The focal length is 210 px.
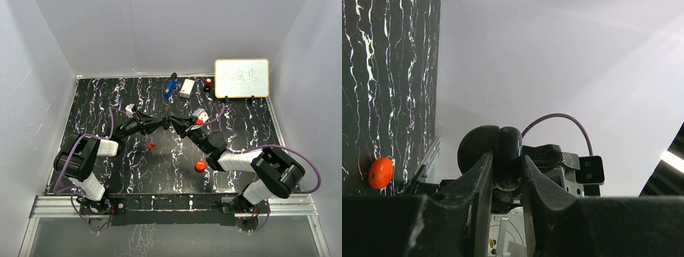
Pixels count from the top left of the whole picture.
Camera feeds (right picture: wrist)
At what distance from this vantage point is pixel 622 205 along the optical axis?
0.035 metres

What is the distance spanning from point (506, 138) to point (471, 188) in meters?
0.065

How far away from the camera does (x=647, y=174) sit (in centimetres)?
91.4

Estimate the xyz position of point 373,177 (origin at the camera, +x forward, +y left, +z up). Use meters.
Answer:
(0.309, 0.202, -0.071)

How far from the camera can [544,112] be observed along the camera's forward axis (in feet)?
2.551

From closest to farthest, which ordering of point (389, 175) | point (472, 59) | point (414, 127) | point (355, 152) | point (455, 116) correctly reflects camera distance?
point (355, 152) → point (389, 175) → point (414, 127) → point (472, 59) → point (455, 116)

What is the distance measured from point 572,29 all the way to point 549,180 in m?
0.715

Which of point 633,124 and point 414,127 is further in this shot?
point 633,124

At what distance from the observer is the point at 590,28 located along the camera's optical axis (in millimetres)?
691

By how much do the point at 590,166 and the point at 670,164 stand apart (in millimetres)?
2056

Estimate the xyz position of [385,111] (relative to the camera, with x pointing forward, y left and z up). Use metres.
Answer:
(0.343, 0.204, 0.030)

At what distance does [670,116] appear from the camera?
2.704 feet

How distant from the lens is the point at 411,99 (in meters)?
0.461

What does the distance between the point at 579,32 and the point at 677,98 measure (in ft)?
1.562

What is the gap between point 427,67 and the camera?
1.821 ft

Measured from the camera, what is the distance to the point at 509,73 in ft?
2.366

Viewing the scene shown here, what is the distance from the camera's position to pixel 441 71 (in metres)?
0.698

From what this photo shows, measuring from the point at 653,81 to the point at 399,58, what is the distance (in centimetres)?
83.3

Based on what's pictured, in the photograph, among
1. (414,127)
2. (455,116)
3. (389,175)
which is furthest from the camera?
(455,116)

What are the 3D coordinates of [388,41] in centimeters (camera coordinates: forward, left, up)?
(32.5, 18.9, 13.9)

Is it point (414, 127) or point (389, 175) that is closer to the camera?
point (389, 175)

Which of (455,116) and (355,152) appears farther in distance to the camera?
(455,116)

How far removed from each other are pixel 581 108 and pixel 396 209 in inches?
31.81
